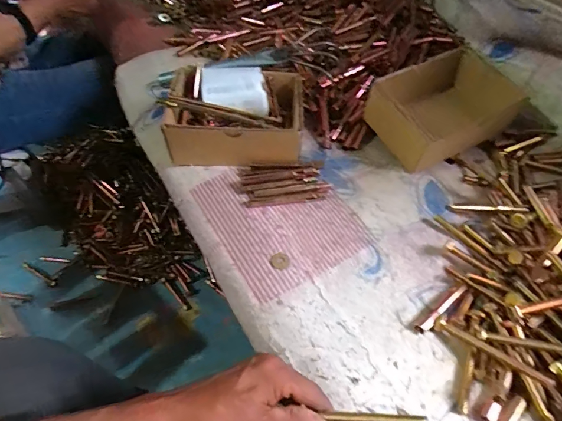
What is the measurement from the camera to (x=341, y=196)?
0.514 meters

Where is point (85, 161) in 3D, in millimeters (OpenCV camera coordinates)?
(-565, -142, 1082)

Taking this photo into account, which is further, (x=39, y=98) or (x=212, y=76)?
(x=39, y=98)

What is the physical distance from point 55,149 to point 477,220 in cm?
109.8

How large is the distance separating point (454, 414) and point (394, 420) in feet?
0.342

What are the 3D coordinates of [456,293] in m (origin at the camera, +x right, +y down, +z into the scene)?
(0.197, 0.093, 0.422)

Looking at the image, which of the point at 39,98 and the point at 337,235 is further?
the point at 39,98

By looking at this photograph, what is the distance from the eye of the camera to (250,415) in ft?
0.881

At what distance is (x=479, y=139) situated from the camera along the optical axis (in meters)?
0.565

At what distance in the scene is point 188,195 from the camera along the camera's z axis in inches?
20.01

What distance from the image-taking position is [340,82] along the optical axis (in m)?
0.626

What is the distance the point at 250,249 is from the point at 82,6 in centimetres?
75.3

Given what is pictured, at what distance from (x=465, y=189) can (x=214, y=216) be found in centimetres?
35.6

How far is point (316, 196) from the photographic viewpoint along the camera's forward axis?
0.507 meters

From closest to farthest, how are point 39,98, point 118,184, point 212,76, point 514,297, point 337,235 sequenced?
point 514,297 < point 337,235 < point 212,76 < point 39,98 < point 118,184

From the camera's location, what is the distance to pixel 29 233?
1010mm

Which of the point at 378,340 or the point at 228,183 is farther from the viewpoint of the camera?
the point at 228,183

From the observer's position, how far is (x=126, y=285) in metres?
0.954

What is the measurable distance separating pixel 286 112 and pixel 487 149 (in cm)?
31.7

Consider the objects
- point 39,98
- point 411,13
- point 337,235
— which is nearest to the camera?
point 337,235

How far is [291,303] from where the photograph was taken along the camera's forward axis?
40.9 centimetres

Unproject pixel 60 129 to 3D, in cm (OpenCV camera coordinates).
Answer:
(-60.8, -22.4, 103.3)

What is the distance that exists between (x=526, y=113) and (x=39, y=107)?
105.4cm
